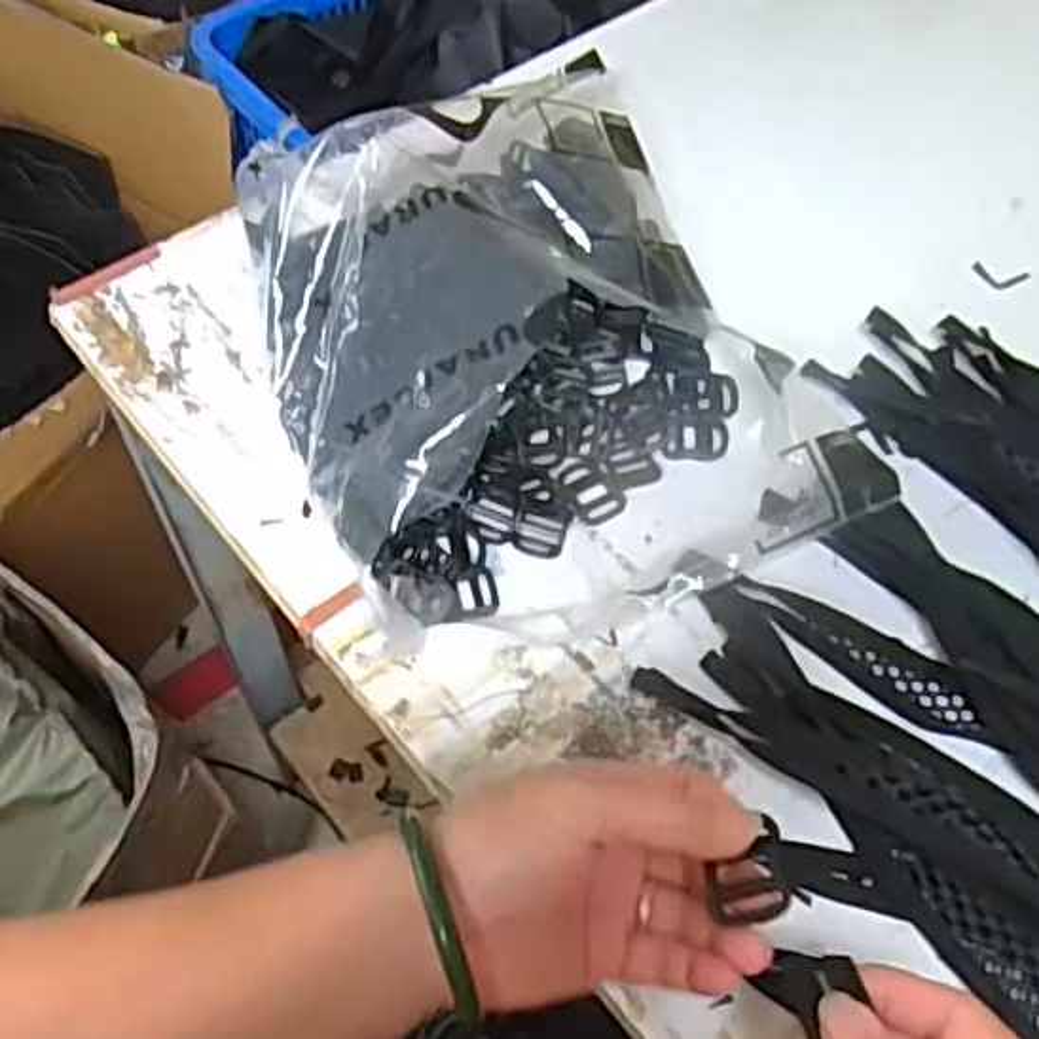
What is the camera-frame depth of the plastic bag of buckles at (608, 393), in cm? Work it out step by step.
Edges: (447, 101), (650, 609)
True span across the view ~ 28.8 cm
Span in pixels = sqrt((650 - 447)**2 + (609 - 101)**2) = 547 px
Focal length ~ 1070 px
Distance from the camera = focal length * true span / span in pixels = 1070 * 28.8 / 547 = 56.3 cm
